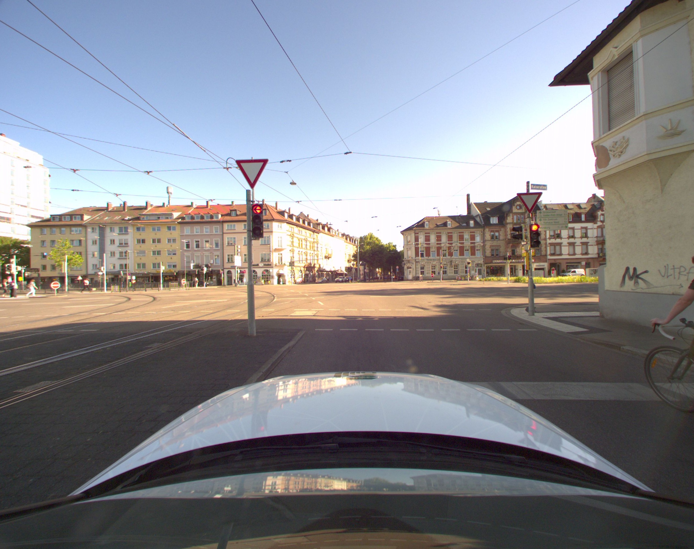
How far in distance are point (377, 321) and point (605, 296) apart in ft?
21.7

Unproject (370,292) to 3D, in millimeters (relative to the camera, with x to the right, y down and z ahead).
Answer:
(1431, 1474, 19968)

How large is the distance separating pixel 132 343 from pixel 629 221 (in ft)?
41.2

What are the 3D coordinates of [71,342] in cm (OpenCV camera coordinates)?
(-633, 154, 587)

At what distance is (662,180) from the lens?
6070mm

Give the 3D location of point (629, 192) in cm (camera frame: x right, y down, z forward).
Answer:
(726, -207, 680)

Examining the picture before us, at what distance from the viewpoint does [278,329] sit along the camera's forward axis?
702 centimetres

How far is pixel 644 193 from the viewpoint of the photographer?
6.47 m

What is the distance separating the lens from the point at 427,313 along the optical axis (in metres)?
9.69

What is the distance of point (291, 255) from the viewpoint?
62.5 metres

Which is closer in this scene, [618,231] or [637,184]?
[637,184]

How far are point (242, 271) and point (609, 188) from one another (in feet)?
198

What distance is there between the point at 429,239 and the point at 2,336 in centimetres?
5778

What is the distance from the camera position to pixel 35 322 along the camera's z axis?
8909mm

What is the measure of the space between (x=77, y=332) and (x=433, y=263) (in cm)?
5646

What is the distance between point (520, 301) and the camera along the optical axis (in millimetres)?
13070

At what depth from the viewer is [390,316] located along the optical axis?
29.6 ft

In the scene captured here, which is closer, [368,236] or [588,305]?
[588,305]

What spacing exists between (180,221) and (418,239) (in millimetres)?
53129

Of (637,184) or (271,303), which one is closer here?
(637,184)

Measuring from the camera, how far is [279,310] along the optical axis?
1077cm

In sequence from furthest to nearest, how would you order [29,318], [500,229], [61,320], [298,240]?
[298,240] > [500,229] > [29,318] > [61,320]

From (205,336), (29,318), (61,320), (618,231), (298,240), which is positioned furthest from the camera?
(298,240)
